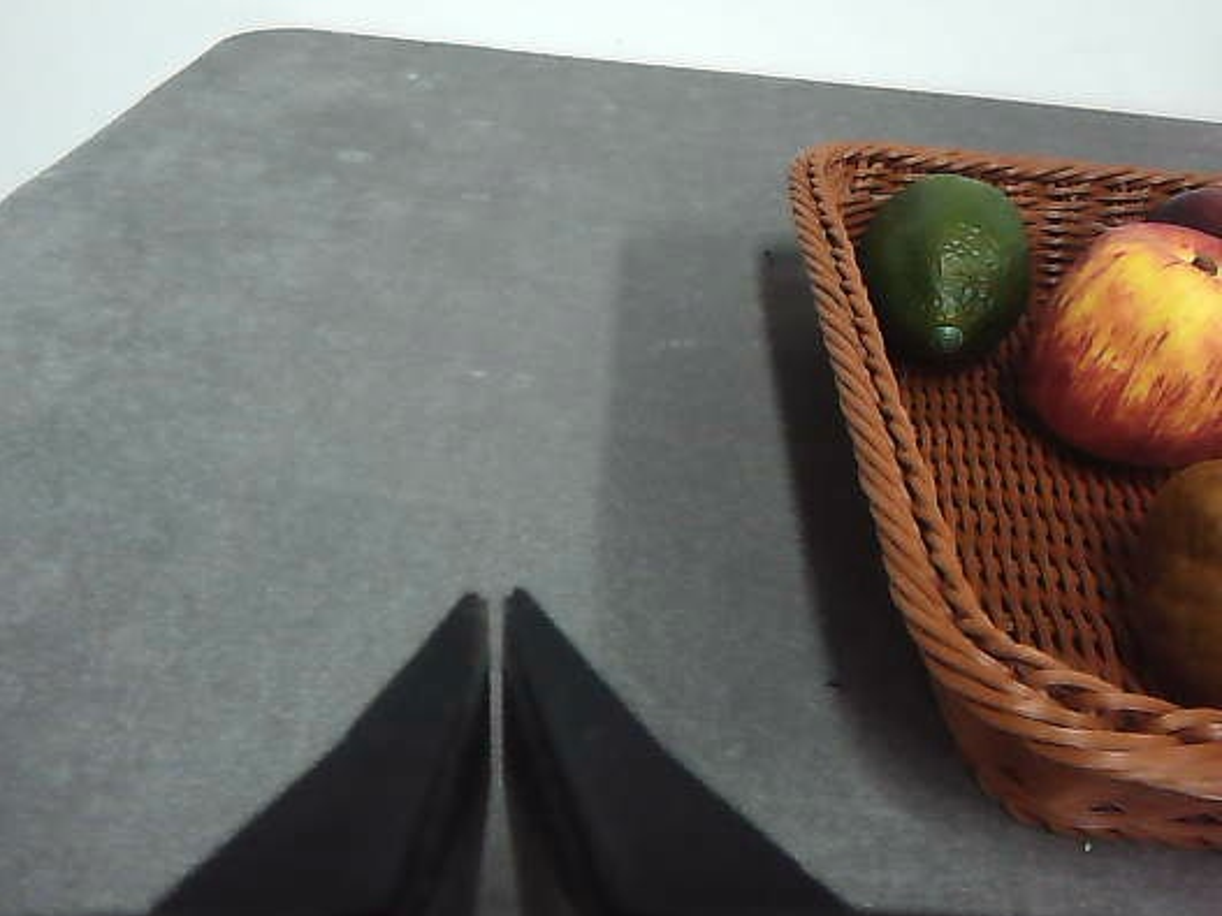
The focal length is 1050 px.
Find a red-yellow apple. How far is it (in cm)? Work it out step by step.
Position in the image: (1121, 379)
Opposite edges: (1122, 228), (1122, 460)
Apparent size = 460 - 228 = 232 px
Real size ≈ 7.0 cm
Depth = focal length × real size / apparent size = 1050 × 7.0 / 232 = 31.7 cm
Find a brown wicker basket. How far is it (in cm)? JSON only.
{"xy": [1002, 529], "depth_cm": 30.7}
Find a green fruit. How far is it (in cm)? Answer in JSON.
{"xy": [947, 265], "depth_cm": 35.5}
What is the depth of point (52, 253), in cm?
42.7
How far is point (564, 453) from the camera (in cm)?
33.9
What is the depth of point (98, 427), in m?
0.333
